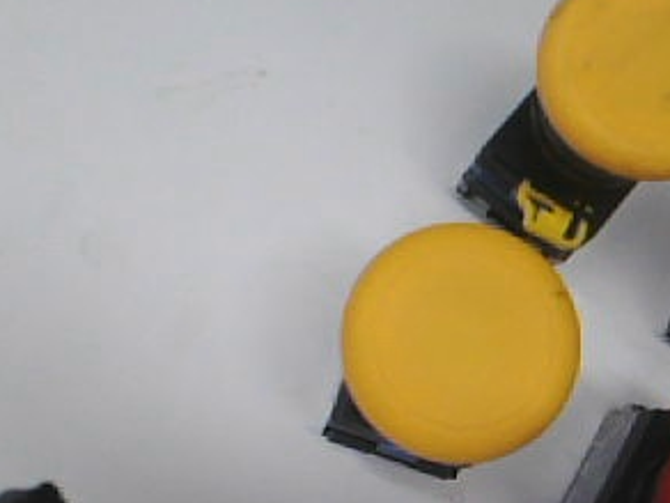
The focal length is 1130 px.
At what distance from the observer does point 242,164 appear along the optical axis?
10.12 inches

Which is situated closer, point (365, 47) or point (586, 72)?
point (586, 72)

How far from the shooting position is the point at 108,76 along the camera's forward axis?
0.26 metres

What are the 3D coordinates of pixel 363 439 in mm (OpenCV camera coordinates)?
(6, 37, 219)

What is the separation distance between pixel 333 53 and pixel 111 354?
0.09m

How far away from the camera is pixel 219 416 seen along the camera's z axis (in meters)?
0.24

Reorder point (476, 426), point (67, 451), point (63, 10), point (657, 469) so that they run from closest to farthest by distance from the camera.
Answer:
1. point (476, 426)
2. point (657, 469)
3. point (67, 451)
4. point (63, 10)

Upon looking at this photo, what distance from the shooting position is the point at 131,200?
254 mm

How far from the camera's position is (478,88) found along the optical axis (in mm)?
265

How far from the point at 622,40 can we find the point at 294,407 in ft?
0.35

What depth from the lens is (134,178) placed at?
0.836ft

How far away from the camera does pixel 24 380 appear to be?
0.24 m

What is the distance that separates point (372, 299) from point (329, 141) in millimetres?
90

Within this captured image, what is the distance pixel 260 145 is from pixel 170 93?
23 mm

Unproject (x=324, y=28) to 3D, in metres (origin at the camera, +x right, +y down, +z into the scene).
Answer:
(-0.002, -0.052, 0.266)

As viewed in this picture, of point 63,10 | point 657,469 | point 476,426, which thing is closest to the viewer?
point 476,426

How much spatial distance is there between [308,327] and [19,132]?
0.08 m

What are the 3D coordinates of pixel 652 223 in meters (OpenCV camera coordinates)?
(0.074, -0.006, 0.261)

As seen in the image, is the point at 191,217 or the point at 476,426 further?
the point at 191,217

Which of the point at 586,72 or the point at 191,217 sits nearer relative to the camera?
the point at 586,72

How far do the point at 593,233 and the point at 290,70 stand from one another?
8.3 cm

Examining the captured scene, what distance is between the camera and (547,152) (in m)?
0.21

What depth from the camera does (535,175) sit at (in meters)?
0.22
